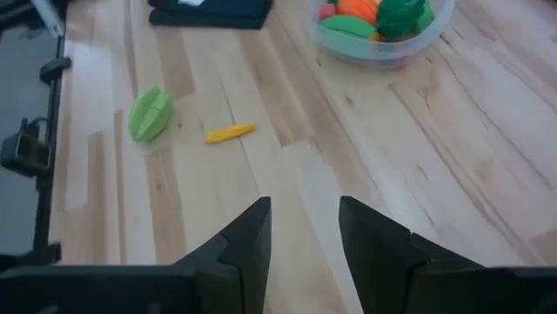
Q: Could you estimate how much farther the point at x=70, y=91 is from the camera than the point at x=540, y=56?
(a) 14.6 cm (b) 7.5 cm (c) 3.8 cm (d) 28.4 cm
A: (a)
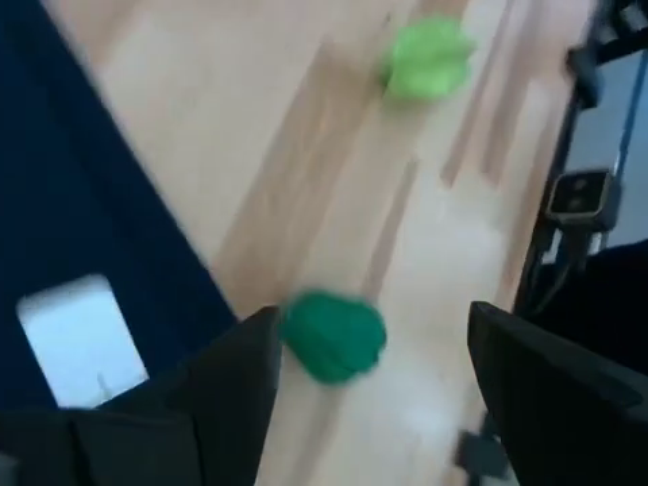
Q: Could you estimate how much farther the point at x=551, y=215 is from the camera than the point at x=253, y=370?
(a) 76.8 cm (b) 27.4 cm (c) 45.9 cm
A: (b)
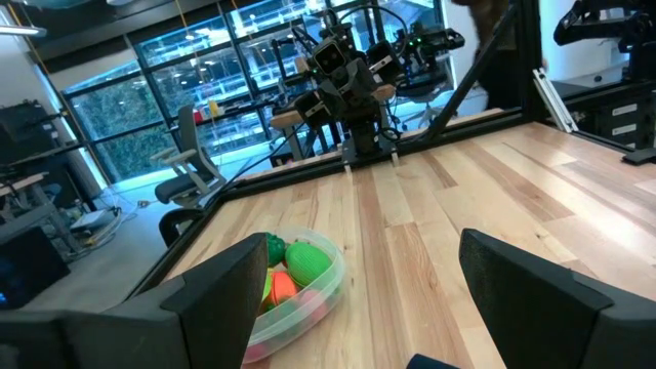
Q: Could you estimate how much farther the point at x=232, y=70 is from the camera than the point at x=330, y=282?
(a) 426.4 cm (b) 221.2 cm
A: (a)
